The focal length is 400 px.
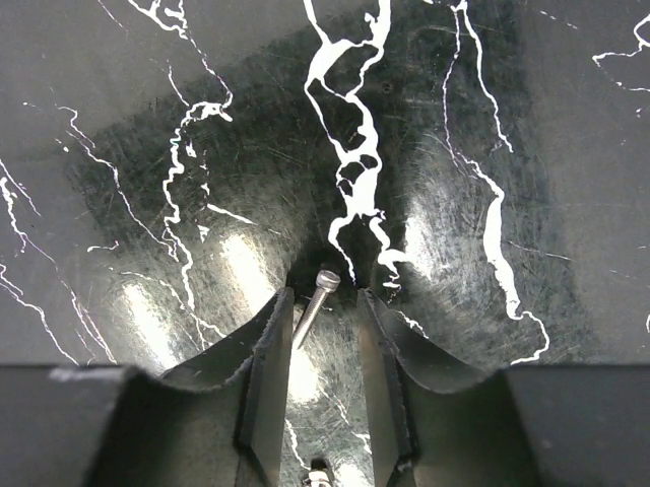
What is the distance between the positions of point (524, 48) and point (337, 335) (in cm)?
11.8

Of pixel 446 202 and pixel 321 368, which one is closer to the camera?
pixel 446 202

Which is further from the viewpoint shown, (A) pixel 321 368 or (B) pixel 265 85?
(A) pixel 321 368

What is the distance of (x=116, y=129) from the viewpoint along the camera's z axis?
13.8 cm

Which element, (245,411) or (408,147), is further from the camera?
(408,147)

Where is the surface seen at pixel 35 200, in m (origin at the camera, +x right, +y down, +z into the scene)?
(-0.110, -0.018, 0.147)

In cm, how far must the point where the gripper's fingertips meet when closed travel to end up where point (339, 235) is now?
2.5

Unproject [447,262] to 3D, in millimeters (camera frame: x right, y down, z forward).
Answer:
(44, 5, 146)

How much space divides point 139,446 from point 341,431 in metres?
0.149

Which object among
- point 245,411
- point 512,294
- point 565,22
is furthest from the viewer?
point 512,294

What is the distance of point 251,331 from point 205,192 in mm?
63

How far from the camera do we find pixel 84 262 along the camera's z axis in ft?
0.504

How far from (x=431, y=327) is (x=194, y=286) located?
0.306 ft

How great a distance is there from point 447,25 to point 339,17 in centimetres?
3.4

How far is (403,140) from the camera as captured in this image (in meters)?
0.134

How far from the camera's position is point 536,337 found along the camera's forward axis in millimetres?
154

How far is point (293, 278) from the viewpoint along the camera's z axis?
0.496ft

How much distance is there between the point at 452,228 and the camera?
0.142m

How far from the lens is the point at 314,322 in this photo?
0.513 feet

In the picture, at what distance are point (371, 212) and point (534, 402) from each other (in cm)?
11.3

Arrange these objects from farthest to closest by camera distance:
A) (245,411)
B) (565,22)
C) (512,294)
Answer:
(512,294) → (565,22) → (245,411)

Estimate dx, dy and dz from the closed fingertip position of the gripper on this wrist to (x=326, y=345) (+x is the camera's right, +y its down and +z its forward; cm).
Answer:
(0.1, 2.0, 1.0)

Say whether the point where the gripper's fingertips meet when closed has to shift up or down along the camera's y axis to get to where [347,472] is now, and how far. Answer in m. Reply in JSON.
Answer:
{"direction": "down", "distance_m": 0.082}

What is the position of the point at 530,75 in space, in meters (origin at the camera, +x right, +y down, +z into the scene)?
(0.065, -0.055, 0.126)

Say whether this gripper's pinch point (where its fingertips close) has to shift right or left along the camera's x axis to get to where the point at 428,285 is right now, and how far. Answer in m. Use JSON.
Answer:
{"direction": "right", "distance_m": 0.039}

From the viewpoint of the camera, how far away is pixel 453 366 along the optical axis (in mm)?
79

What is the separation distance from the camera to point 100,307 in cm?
15.9
